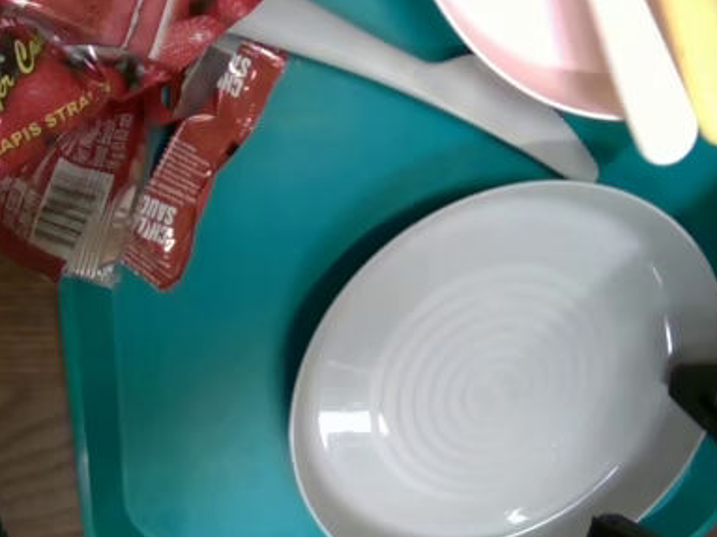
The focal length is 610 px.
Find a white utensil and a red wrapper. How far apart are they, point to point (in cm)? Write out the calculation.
White utensil: pixel (661, 120), depth ≈ 19.9 cm
Red wrapper: pixel (212, 133), depth ≈ 20.1 cm
Offset in the image plane ≈ 14.8 cm
Depth offset = 20.1 - 19.9 = 0.2 cm
Distance = sqrt(offset in the image plane^2 + depth offset^2) = sqrt(14.8^2 + 0.2^2) = 14.8 cm
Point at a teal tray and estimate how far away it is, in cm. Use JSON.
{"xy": [354, 161], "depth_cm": 22.2}
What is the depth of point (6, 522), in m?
0.257
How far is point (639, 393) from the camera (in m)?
0.277
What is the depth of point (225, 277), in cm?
23.1
